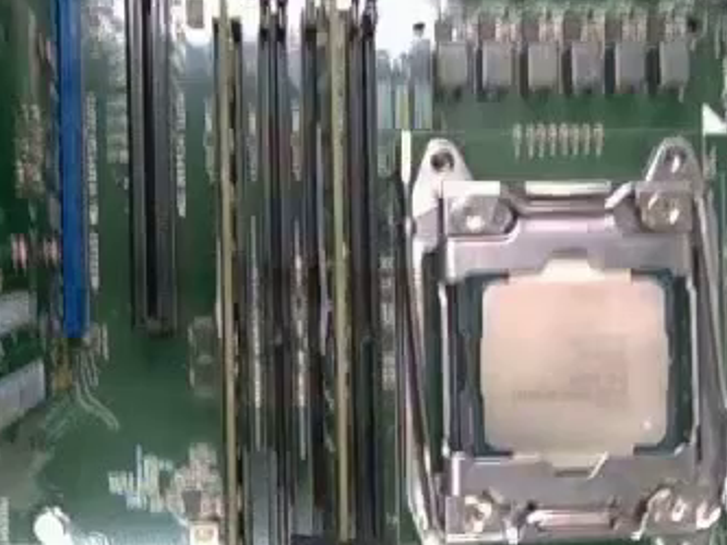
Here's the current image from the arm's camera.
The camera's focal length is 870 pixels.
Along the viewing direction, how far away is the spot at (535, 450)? Approximately 21.0 cm.
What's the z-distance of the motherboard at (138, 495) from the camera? The camera is 20.5 cm from the motherboard at (138, 495).
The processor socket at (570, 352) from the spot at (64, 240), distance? About 12.2 cm apart.
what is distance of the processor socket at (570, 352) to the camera 20.9 cm, roughly.
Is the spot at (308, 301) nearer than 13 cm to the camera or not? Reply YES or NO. NO.
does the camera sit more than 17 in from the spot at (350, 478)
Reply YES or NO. NO.
